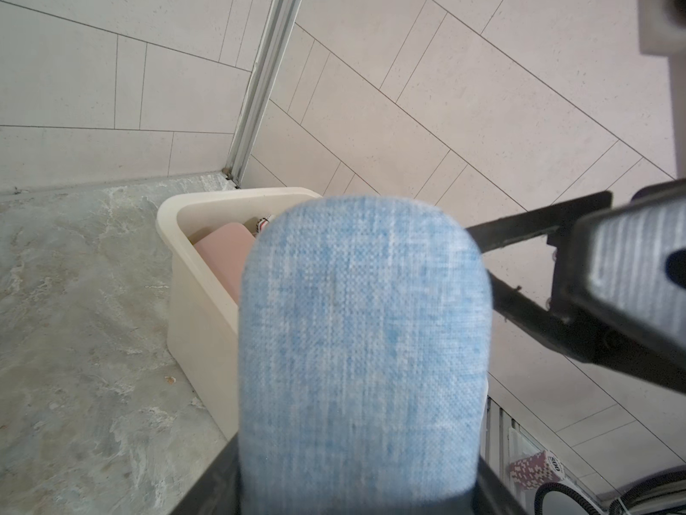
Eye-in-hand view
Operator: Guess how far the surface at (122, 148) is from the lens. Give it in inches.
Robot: 18 inches from the camera.
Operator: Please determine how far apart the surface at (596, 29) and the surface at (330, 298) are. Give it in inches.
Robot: Approximately 21 inches.
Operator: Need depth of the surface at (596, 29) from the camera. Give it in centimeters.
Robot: Looks like 38 centimeters.
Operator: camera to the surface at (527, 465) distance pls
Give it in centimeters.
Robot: 44 centimeters from the camera.
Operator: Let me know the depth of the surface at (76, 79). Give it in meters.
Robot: Estimated at 0.37 meters.
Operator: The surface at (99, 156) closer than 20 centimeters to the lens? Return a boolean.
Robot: False
